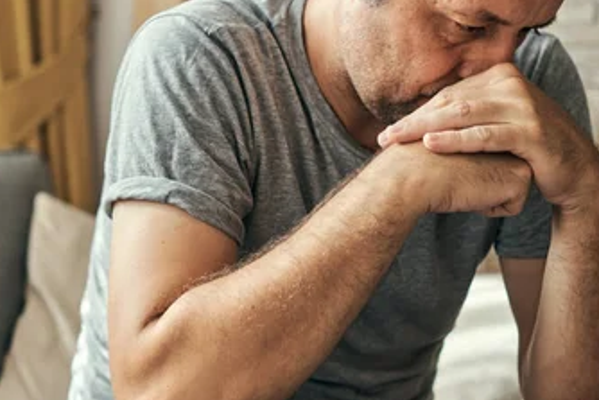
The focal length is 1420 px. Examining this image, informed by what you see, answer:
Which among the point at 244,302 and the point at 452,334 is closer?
the point at 244,302

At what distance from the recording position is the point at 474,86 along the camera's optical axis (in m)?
1.40

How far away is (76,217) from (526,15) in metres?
0.95

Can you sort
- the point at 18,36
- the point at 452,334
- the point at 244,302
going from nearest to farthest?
the point at 244,302 → the point at 452,334 → the point at 18,36

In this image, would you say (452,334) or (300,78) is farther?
(452,334)

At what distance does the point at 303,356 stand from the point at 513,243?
0.45 meters

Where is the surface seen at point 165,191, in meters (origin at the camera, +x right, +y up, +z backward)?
(-0.13, 0.01, -1.33)

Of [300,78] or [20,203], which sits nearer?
[300,78]

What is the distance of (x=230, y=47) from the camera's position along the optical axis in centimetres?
149

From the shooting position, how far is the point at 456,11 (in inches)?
55.7

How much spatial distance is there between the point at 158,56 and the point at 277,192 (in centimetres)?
19

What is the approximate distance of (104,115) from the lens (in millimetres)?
2723

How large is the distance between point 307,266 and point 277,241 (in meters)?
0.08

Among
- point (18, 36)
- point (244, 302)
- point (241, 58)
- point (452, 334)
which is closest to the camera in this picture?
point (244, 302)

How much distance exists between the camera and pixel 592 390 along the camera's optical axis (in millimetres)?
1476

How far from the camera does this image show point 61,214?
214 cm

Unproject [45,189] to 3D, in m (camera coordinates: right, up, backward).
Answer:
(-0.40, 0.02, -2.21)

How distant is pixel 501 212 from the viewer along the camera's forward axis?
1404 millimetres

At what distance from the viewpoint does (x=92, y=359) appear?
1523 millimetres

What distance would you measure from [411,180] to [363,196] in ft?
0.16

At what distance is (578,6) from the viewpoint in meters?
2.23

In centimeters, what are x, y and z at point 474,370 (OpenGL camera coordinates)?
(24, -23, -194)

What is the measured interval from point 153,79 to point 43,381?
2.38ft
